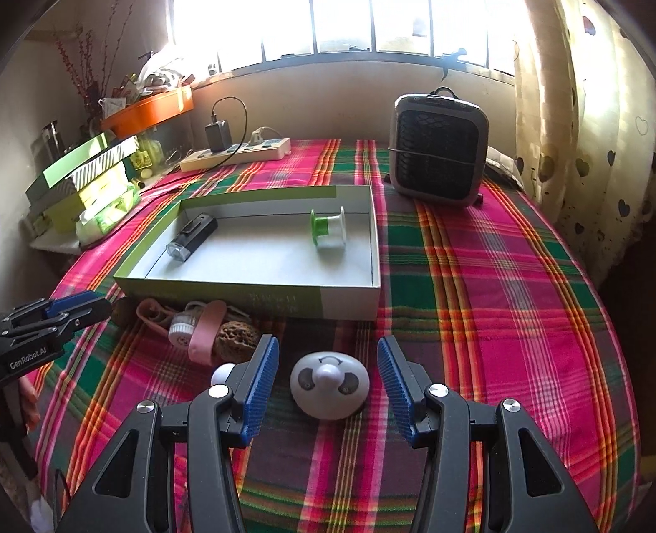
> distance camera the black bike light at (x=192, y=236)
about 24.8 centimeters
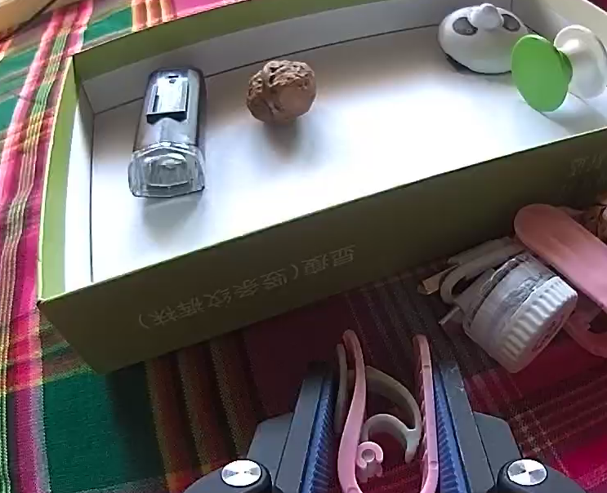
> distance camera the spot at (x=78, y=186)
about 17.2 centimeters
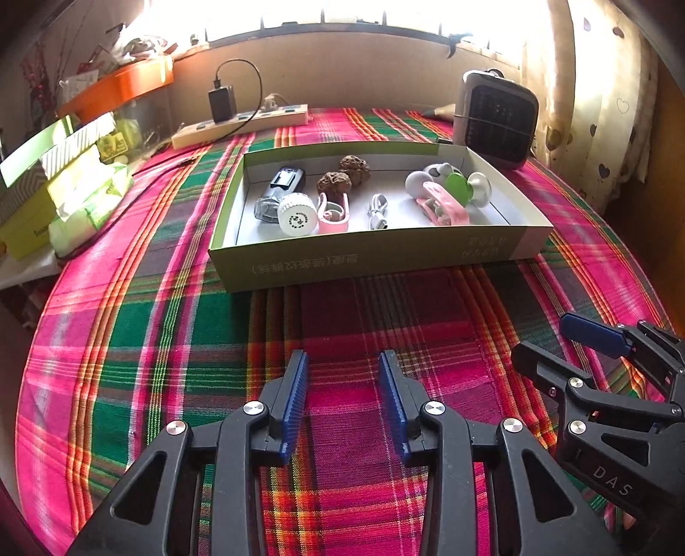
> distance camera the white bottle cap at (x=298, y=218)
about 17.1 centimeters
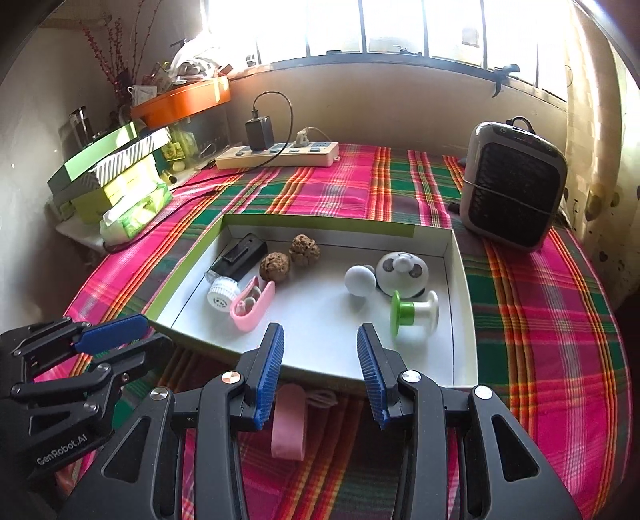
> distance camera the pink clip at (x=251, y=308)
about 19.6 centimeters
